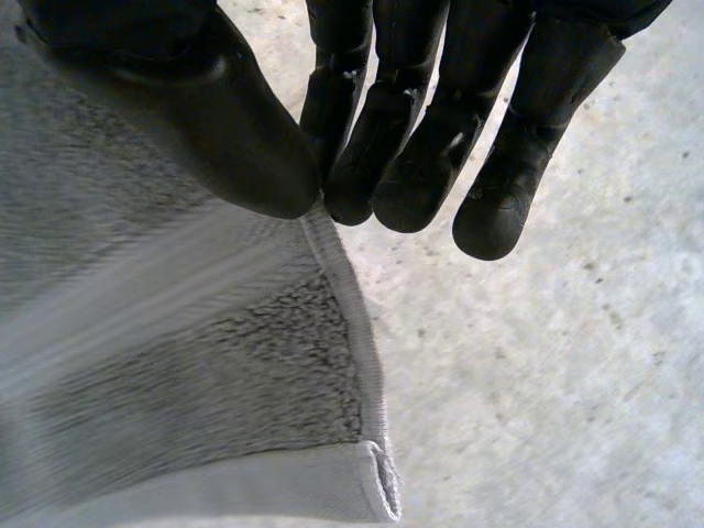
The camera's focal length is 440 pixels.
> How far back is the spot at pixel (689, 186) relative to the spot at pixel (686, 429), as seen by the camera? [meters] No need to be exact.
0.09m
> How far back is the spot at pixel (682, 62) relative to the spot at pixel (653, 462), as seen by the camera? [meters] No need to be exact.
0.16m
> What's the depth to the floor at (550, 363)? [meters] No need to be exact.
0.56m
> Let me know the depth of the spot at pixel (494, 294). [meters] No need to be exact.
0.59m
